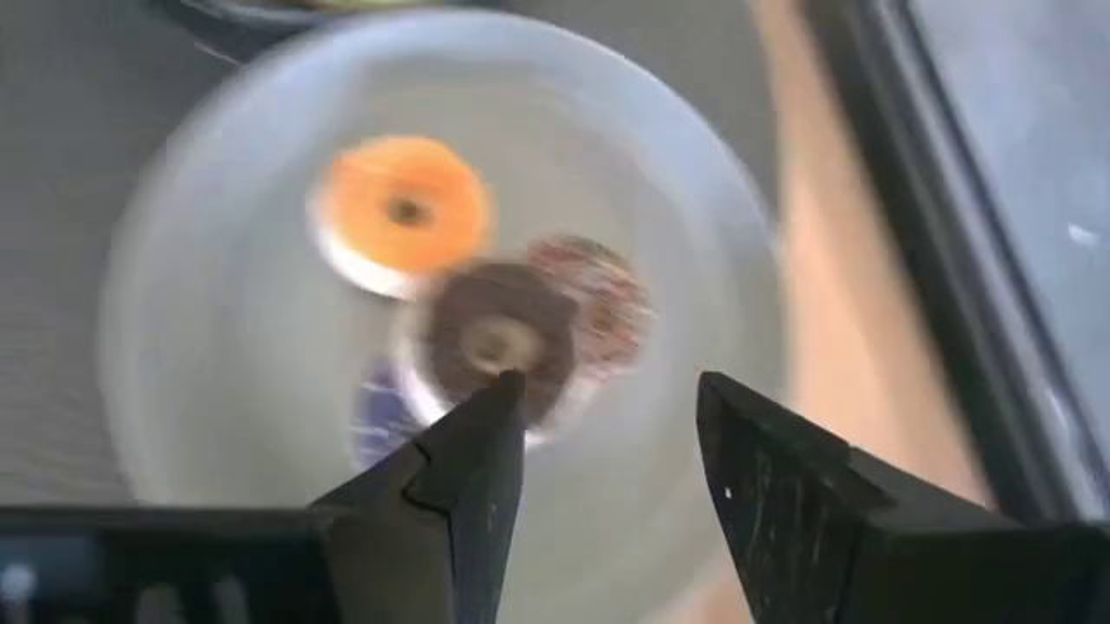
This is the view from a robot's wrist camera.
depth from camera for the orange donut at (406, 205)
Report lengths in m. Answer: 0.158m
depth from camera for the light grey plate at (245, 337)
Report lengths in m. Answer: 0.162m
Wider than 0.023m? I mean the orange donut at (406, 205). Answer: yes
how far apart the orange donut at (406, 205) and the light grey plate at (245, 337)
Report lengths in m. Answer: 0.061m
